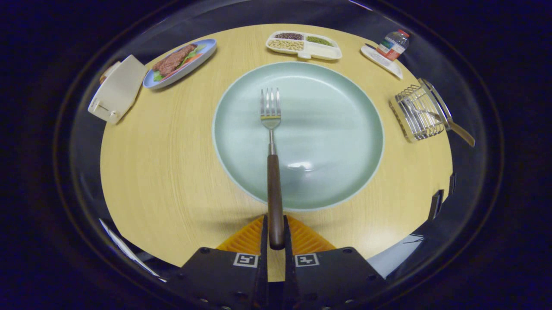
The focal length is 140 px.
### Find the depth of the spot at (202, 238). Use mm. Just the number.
135

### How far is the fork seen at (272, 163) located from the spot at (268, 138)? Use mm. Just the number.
40

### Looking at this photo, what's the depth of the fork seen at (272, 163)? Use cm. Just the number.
13.7

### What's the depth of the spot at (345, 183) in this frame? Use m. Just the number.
0.148

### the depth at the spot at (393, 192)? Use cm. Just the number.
15.6

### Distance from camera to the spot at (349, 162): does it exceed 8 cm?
yes

